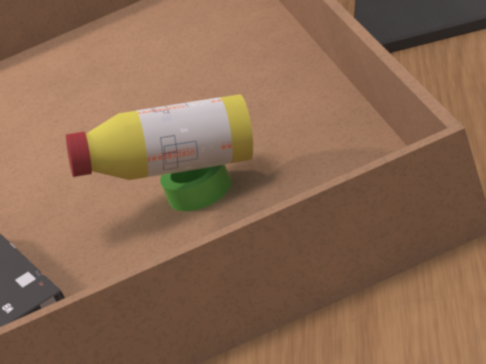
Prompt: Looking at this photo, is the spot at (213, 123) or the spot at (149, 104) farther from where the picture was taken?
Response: the spot at (149, 104)

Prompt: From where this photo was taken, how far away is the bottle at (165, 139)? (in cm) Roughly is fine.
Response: 88 cm

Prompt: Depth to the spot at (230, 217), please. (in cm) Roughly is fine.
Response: 89 cm

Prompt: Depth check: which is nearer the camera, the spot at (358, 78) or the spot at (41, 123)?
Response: the spot at (358, 78)

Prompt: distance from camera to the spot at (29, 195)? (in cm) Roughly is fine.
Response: 102 cm

